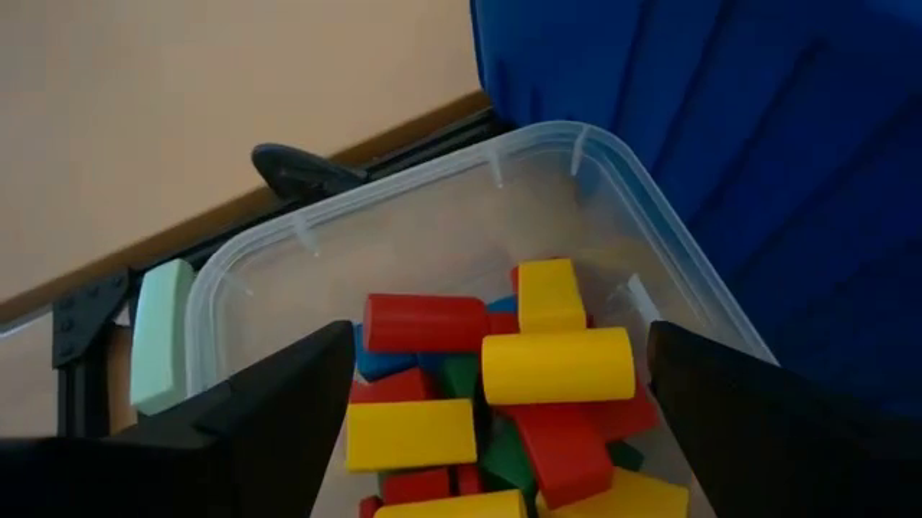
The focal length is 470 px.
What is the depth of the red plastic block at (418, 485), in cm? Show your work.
Real size ≈ 3.0 cm
Edges: (381, 491), (448, 482)
Apparent size = √((448 - 381)² + (491 - 482)²) = 68 px
Depth = focal length · real size / apparent size = 470 · 3.0 / 68 = 20.7 cm
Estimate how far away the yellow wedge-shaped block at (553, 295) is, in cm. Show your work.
Real size ≈ 2.8 cm
Edges: (519, 297), (579, 294)
Apparent size = √((579 - 519)² + (297 - 294)²) = 60 px
Depth = focal length · real size / apparent size = 470 · 2.8 / 60 = 21.9 cm
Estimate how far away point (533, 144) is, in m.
0.194
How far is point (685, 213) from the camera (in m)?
0.244
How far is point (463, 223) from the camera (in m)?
0.224
